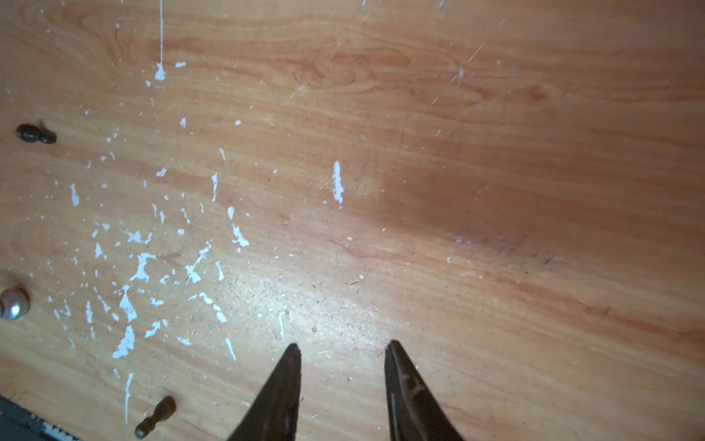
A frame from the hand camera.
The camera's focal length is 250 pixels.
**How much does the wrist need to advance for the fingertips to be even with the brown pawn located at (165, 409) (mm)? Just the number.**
60

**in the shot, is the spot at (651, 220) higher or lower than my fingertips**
higher

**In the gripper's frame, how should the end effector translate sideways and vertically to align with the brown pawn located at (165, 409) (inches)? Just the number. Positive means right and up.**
[-6.3, -6.0]

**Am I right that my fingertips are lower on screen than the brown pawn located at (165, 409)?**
no

